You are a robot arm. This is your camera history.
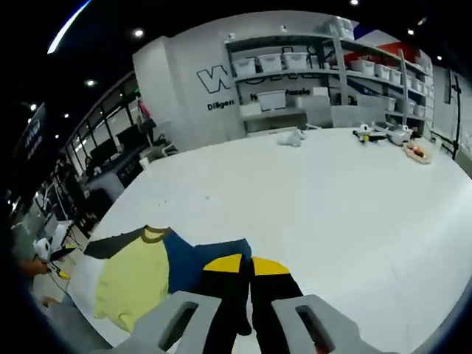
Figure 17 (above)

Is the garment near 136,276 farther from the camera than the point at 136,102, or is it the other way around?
point at 136,102
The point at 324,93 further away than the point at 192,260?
yep
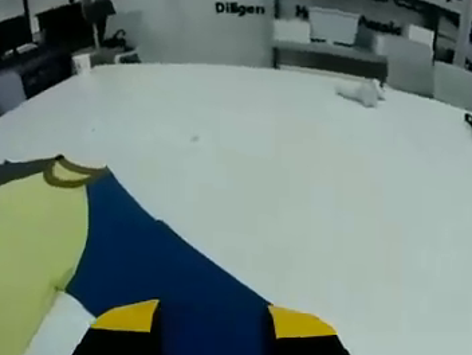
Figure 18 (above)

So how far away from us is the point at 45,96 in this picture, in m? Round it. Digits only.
0.80
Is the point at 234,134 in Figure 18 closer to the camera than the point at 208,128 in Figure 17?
yep
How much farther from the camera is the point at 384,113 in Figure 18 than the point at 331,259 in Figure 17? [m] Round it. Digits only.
0.43
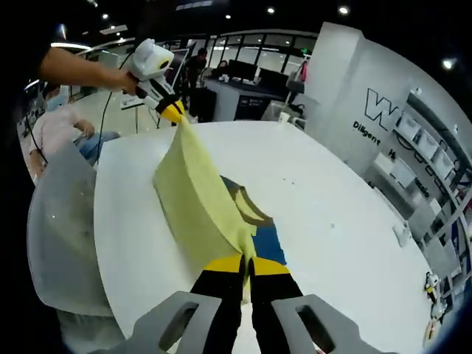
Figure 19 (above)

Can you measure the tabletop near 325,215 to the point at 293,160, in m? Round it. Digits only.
0.29
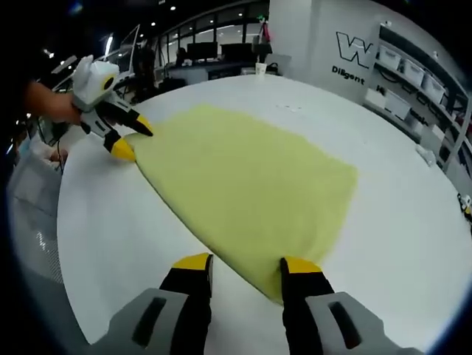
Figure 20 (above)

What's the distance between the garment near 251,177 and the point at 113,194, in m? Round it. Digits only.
0.19
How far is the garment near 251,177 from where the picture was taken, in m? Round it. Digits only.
0.18
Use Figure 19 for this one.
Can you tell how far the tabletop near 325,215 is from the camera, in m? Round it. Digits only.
0.45
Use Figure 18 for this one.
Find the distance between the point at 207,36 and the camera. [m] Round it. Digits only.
2.48
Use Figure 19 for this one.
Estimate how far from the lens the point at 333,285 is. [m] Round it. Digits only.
0.28
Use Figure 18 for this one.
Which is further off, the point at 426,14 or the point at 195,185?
point at 426,14
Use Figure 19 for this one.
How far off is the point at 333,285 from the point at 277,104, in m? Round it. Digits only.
2.38
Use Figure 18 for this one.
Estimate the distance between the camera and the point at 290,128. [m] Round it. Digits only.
0.58
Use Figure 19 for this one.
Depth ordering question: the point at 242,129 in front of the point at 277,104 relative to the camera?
yep
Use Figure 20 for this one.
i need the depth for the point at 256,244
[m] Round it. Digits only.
0.13
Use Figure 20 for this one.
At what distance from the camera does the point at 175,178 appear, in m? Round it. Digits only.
0.18
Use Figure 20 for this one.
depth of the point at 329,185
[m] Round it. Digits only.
0.18
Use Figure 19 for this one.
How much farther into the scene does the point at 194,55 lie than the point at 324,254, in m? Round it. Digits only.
2.06
